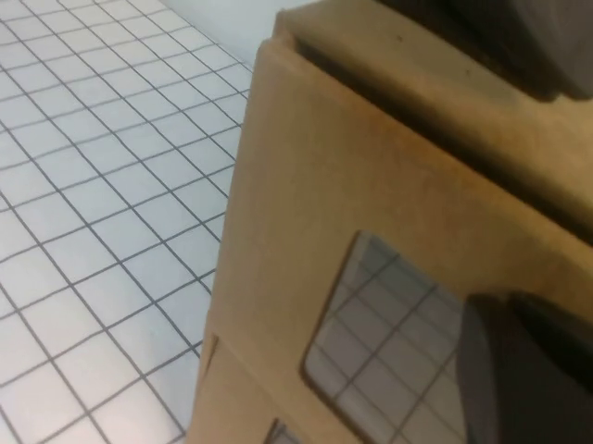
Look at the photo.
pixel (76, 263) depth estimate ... 437 millimetres
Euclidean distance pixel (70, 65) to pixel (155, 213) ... 251 millimetres
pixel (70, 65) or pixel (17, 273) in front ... Pixel (17, 273)
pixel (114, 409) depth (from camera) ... 364 millimetres
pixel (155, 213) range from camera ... 490 millimetres
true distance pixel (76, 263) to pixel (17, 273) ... 41 millimetres
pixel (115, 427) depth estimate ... 355 millimetres
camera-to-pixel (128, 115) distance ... 579 millimetres
